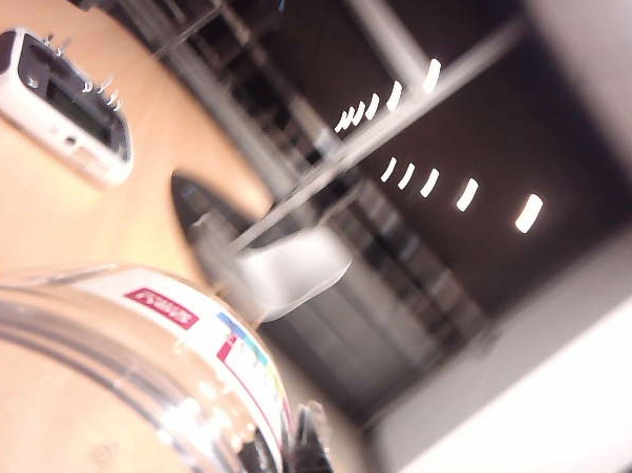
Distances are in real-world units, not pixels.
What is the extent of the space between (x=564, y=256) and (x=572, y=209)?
1.028 ft

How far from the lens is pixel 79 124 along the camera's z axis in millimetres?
543

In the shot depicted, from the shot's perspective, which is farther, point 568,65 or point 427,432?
point 427,432

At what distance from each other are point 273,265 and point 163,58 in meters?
1.460

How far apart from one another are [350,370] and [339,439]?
437 millimetres

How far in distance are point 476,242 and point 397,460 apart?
1444mm

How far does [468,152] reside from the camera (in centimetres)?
293.8

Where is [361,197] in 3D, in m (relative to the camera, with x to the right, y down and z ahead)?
(0.285, -0.242, 2.964)

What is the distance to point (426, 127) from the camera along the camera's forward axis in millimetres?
2893

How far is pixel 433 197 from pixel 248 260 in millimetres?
1372

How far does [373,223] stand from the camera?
9.873 feet

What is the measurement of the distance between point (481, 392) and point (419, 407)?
0.472 metres

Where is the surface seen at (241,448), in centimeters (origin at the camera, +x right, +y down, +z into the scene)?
(-1.4, 3.9, 8.9)

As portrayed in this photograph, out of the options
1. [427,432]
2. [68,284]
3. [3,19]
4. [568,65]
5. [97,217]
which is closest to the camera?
[68,284]

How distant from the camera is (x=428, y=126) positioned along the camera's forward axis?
2.892 m

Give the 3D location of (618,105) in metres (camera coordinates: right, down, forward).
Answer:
(1.570, -0.681, 2.448)

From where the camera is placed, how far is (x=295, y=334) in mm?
3162

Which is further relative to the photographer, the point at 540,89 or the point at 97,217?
the point at 540,89

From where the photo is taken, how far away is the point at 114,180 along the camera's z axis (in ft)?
1.929

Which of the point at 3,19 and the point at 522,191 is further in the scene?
the point at 522,191

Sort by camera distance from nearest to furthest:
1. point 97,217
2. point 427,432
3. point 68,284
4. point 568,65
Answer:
point 68,284 < point 97,217 < point 568,65 < point 427,432

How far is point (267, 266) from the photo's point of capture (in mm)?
2133

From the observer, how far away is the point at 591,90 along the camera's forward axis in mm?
2569
